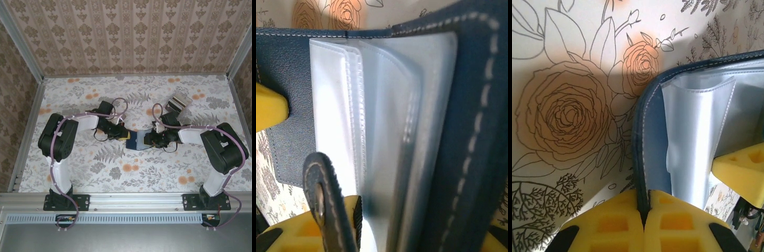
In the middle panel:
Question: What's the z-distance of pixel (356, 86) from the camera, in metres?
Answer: Close to 0.087 m.

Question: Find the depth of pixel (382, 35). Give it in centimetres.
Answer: 8.6 cm from the camera.

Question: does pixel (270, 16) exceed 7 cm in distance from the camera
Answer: yep

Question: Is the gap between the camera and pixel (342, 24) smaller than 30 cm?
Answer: yep

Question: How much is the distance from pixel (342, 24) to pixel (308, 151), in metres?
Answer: Best guess: 0.075 m.

